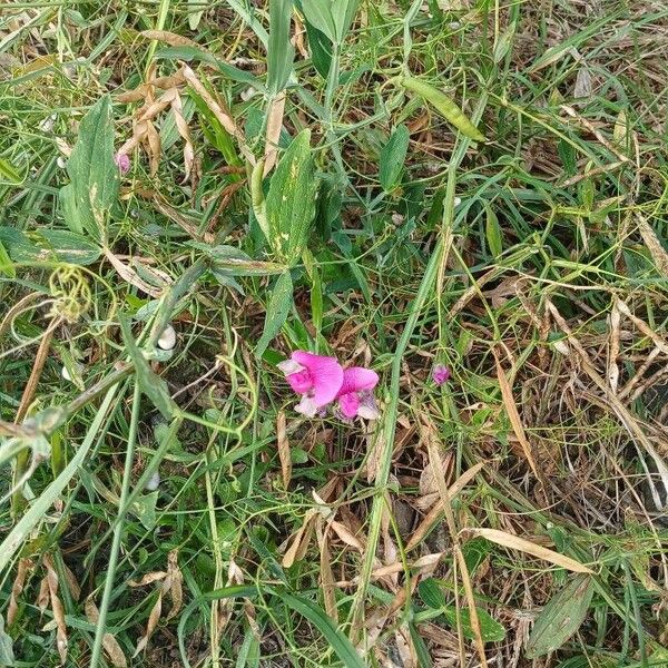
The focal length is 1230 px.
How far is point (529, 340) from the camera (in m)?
0.639
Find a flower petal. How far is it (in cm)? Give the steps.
Location: (322, 375)
Edges: (304, 351), (334, 398)
Span in pixels = √((334 − 304)² + (398 − 351)²) = 56 px
True span ≈ 2.6 cm
Distance = focal length × true span ÷ span in pixels = 1230 × 2.6 ÷ 56 = 57.1 cm
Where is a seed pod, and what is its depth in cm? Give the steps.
Location: (444, 107)
Edges: (404, 77), (484, 140)
Span in pixels = √((484 − 404)² + (140 − 77)²) = 102 px
True span ≈ 4.5 cm
Distance = focal length × true span ÷ span in pixels = 1230 × 4.5 ÷ 102 = 54.3 cm
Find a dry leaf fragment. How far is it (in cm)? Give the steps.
Location: (528, 548)
Edges: (462, 529), (592, 571)
Span in pixels = √((592 − 462)² + (571 − 529)²) = 137 px
True span ≈ 6.3 cm
Distance = focal length × true span ÷ span in pixels = 1230 × 6.3 ÷ 137 = 56.6 cm
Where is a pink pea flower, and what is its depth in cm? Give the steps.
Location: (313, 380)
Edges: (298, 351), (324, 405)
Span in pixels = √((324 − 298)² + (405 − 351)²) = 60 px
True span ≈ 2.8 cm
Distance = focal length × true span ÷ span in pixels = 1230 × 2.8 ÷ 60 = 57.4 cm
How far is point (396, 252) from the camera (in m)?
0.625
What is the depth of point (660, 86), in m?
0.706
